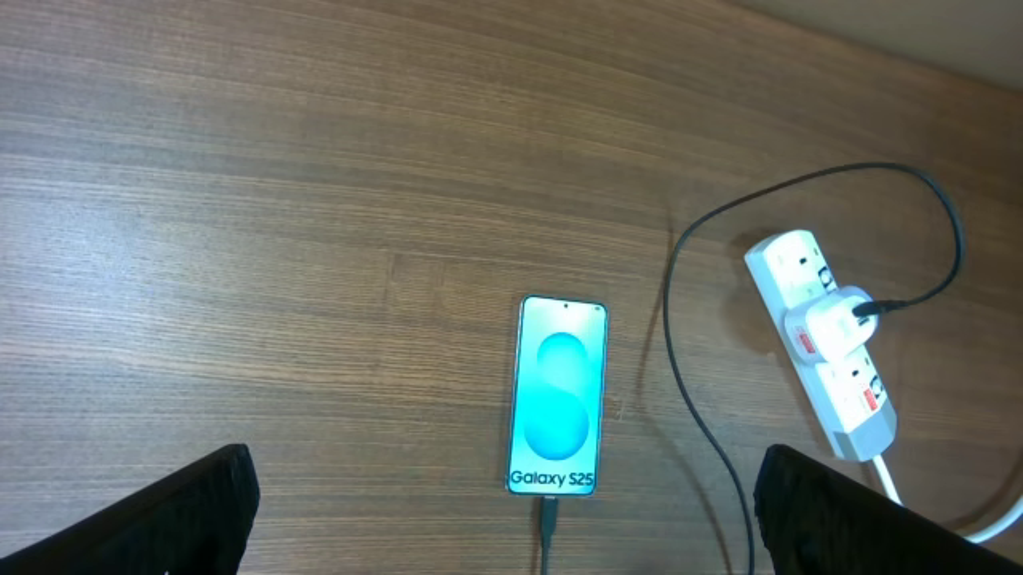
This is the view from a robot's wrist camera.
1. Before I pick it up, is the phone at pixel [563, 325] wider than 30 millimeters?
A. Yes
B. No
A.
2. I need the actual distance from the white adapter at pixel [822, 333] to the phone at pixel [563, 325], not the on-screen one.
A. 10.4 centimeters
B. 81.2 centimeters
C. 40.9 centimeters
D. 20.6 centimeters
D.
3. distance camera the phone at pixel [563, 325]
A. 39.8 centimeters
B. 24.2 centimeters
A.
